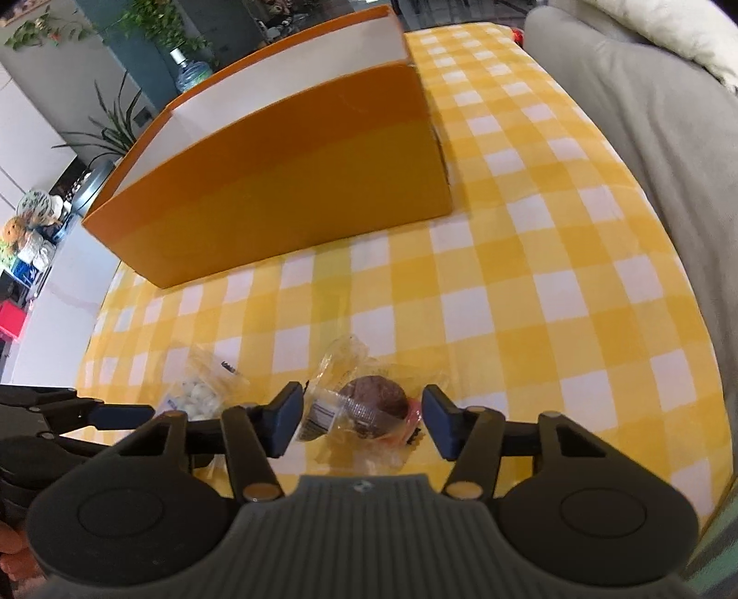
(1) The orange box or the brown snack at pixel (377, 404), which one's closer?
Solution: brown snack
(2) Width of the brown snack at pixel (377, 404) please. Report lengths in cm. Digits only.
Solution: 2.5
